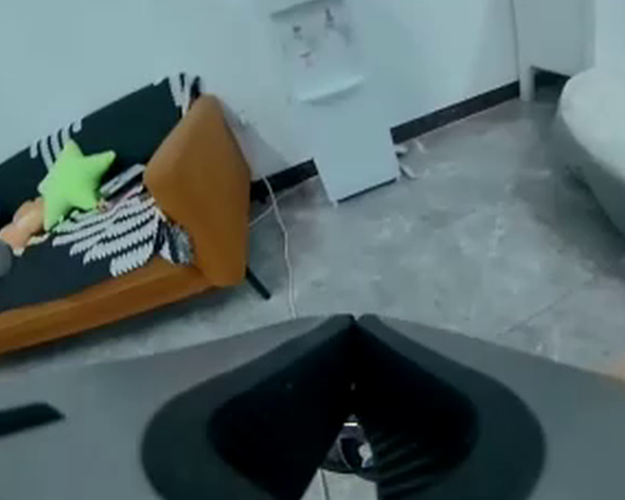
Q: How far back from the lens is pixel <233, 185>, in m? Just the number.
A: 1.08
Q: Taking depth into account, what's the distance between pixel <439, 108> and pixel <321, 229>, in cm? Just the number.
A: 81
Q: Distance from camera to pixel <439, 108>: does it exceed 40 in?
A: yes
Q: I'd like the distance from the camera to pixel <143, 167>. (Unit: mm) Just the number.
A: 1104
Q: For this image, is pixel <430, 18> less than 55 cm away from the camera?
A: no
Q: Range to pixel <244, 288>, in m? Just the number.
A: 1.13
